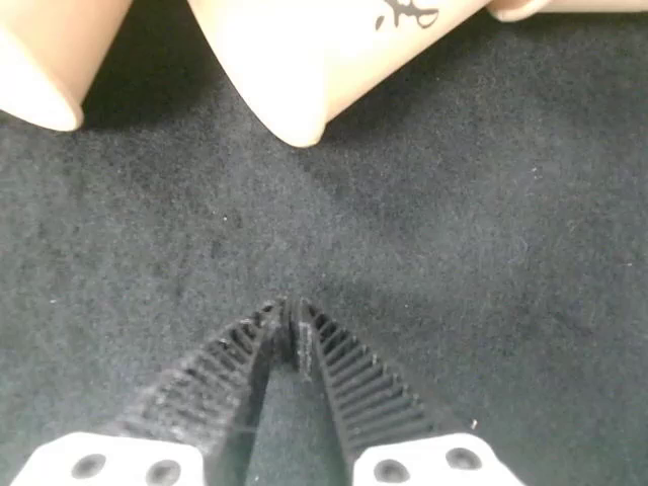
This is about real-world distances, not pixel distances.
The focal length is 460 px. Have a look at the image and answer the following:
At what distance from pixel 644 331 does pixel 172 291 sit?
16.3cm

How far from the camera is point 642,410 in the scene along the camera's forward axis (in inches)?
6.18

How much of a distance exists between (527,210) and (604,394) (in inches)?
2.68

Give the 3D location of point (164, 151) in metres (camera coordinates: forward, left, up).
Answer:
(0.160, 0.053, 0.029)

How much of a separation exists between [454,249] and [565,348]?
51 millimetres

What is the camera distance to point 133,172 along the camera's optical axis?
0.16 metres

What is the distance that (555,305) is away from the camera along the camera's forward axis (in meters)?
0.16

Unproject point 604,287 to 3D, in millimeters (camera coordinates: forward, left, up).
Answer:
(162, -101, -18)

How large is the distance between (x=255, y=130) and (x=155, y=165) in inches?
1.44

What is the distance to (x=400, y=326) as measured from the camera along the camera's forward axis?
0.16 meters

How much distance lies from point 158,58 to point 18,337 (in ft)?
0.35

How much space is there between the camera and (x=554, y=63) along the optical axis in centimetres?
17.3

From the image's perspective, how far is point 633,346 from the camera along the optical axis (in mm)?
159

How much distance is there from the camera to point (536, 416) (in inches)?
6.16

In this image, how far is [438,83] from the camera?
169mm

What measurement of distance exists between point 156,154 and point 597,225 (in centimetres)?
15.8

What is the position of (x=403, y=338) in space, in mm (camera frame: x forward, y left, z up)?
(157, -29, -35)

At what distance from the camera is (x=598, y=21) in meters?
0.17
